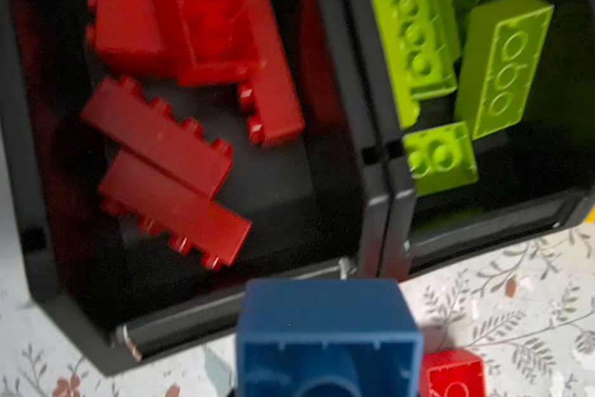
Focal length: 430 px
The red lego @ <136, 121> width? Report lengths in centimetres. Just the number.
2.1
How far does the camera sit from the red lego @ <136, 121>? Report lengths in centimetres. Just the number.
18.2
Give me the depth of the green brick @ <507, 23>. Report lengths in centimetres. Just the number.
19.6
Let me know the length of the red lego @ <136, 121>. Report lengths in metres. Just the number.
0.063
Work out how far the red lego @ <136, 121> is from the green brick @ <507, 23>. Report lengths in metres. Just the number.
0.170
